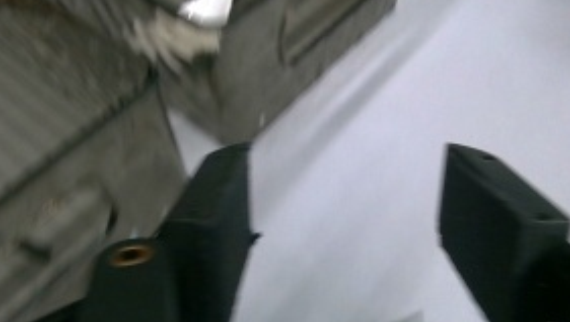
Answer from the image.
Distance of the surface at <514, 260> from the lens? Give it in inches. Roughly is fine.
Roughly 3 in from the viewpoint.
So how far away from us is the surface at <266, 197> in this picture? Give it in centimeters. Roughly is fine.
The depth is 20 cm.
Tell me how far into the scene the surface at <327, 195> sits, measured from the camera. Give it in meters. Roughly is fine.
Its depth is about 0.20 m.
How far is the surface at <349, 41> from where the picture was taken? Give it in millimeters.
I'd say 242 mm.
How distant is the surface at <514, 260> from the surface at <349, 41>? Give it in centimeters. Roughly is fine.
Around 19 cm, point to point.
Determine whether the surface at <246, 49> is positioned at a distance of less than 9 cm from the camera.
nope
